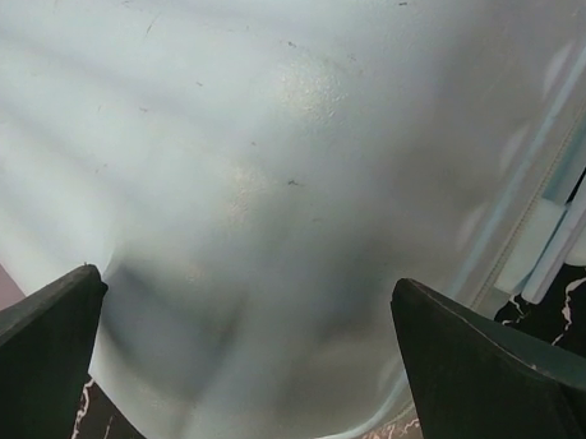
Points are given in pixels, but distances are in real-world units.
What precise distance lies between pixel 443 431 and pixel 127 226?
0.329 ft

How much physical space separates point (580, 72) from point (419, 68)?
3.19 inches

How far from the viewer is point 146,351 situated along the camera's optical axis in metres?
0.137

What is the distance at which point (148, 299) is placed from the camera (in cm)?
13.7

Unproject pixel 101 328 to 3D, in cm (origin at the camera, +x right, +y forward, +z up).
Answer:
(-5.8, 14.7, -3.3)

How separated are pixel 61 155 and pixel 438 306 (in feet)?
0.449

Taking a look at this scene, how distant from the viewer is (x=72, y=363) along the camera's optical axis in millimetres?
115

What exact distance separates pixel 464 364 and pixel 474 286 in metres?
0.077

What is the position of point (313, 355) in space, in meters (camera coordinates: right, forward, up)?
(0.006, 0.140, -0.038)

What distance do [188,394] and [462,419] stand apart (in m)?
0.071

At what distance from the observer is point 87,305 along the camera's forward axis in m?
0.126

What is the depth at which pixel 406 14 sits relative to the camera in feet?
0.414

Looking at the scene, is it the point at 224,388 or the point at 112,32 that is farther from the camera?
the point at 112,32

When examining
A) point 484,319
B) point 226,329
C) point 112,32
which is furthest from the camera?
point 112,32

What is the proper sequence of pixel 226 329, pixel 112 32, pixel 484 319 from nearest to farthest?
pixel 484 319, pixel 226 329, pixel 112 32

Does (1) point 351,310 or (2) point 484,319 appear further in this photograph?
(1) point 351,310

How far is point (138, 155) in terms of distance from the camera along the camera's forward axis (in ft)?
0.491

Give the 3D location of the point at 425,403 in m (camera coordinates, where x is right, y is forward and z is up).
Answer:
(0.032, 0.124, -0.045)

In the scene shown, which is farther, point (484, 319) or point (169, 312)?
point (169, 312)

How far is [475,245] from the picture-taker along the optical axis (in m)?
0.168

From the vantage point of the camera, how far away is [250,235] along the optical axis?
12.7 centimetres

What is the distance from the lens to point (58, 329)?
4.24 inches

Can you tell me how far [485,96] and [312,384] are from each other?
0.316 ft
